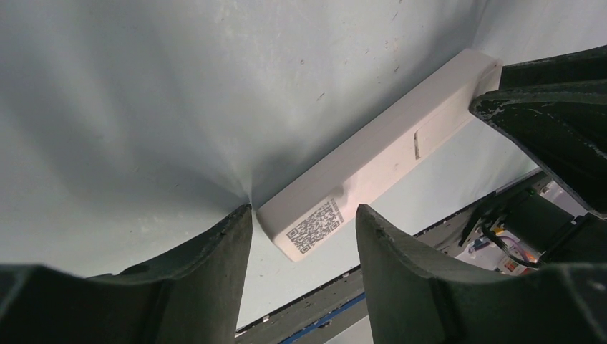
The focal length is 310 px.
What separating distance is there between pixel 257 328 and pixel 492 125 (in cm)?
21.1

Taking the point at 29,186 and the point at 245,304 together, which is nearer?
the point at 29,186

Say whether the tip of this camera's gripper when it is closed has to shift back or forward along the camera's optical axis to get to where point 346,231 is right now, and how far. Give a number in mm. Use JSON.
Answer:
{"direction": "forward", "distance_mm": 73}

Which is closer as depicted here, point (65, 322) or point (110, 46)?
point (65, 322)

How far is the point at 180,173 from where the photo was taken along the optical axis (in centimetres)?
11.8

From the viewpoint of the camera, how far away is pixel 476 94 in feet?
0.545

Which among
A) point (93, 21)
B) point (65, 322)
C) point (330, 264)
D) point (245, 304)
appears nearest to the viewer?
point (65, 322)

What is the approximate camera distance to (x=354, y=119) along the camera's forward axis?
0.155 meters

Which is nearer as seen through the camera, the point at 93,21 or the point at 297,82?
the point at 93,21

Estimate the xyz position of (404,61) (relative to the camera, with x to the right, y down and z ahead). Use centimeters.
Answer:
(4.8, -5.4, 15.0)

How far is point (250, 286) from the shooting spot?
0.194 metres

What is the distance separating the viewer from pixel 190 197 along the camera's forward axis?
127mm

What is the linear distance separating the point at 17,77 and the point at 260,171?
8.5 centimetres

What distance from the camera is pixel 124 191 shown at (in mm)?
110

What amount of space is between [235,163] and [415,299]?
89mm

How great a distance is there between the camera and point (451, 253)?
0.414 meters

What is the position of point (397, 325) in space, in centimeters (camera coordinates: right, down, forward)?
(2.4, 3.9, 7.9)

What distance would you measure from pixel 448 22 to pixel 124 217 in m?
0.170

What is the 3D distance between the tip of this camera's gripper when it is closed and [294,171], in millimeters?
20

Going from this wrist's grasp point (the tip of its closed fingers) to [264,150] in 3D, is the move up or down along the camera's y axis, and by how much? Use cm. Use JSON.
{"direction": "up", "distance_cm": 2.8}

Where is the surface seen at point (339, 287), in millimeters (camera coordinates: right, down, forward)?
(30, 102, 274)

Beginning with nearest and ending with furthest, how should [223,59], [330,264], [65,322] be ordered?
[65,322] → [223,59] → [330,264]

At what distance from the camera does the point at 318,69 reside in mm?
125

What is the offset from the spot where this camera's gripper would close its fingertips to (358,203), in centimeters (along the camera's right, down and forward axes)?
(2.9, -0.3, 1.2)

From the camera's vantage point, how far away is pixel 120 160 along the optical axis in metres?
0.103

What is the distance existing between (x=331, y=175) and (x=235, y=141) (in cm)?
4.9

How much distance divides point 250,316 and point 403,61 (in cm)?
19.1
